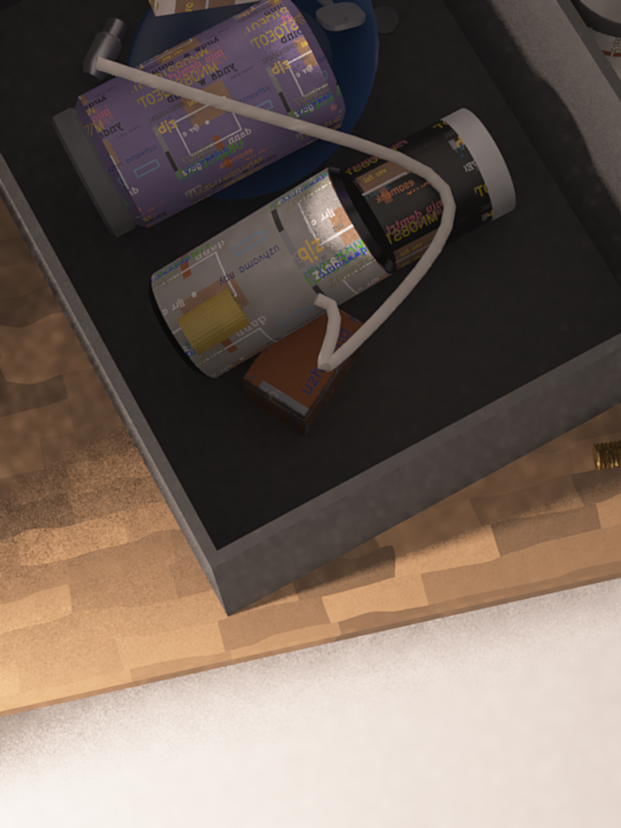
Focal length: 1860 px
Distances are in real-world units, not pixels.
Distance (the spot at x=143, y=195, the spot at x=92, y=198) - 0.028 m
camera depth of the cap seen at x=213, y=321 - 0.960 m
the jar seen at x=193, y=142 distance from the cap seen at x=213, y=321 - 0.110 m
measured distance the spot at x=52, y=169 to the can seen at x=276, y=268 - 0.207 m
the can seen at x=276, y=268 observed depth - 0.975 m
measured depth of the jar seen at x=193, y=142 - 1.006 m
